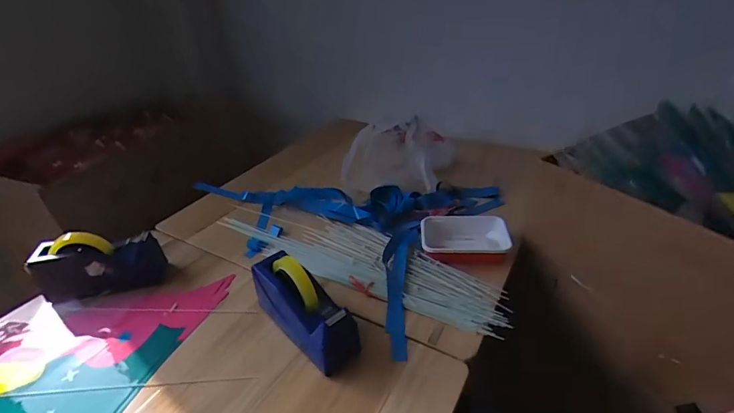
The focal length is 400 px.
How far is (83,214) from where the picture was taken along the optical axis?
40.76 inches

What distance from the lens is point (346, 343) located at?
1.900 feet

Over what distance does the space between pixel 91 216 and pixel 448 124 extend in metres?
0.96

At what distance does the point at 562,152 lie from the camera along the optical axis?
0.72 m

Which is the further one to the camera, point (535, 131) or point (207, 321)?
point (535, 131)

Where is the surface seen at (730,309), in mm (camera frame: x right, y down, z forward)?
(500, 141, 545)

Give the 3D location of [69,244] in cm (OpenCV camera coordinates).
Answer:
(-54.6, 6.9, 72.6)

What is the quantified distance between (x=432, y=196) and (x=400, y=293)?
31.7cm

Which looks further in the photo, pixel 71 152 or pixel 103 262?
pixel 71 152

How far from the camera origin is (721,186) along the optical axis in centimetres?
60.3

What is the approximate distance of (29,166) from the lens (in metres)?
1.15

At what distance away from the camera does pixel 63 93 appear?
108.9cm

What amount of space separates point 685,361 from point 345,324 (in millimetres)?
516

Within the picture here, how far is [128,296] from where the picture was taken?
746mm

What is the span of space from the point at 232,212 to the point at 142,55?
957 millimetres

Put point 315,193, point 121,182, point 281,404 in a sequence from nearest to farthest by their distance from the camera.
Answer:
1. point 281,404
2. point 315,193
3. point 121,182

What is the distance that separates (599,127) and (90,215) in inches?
50.04

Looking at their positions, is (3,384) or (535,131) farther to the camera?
(535,131)

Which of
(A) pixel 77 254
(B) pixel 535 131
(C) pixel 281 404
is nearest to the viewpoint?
(C) pixel 281 404

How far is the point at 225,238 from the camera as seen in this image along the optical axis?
89.4 cm

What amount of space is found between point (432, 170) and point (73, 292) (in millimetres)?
852

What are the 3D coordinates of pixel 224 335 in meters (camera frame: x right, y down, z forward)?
(-0.241, 0.218, 0.672)

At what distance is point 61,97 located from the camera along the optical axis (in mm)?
1097
